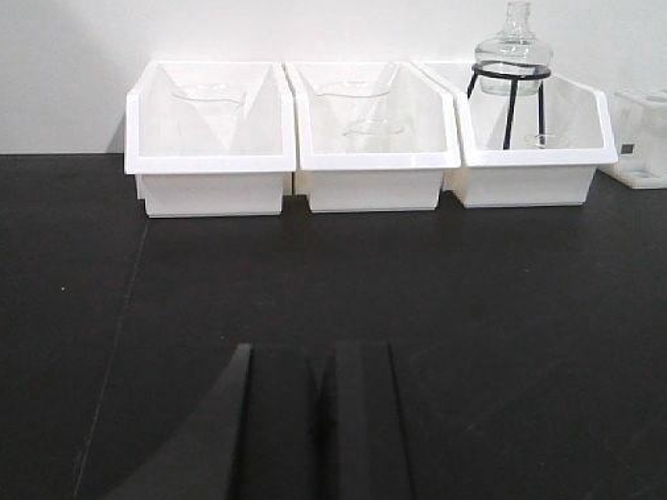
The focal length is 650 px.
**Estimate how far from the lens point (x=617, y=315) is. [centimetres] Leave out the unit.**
48.8

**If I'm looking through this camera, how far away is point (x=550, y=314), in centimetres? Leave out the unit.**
48.7

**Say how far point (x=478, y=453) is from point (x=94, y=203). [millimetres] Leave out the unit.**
459

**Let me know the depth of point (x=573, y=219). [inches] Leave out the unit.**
25.7

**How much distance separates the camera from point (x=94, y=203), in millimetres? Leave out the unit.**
650

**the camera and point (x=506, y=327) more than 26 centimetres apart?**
yep

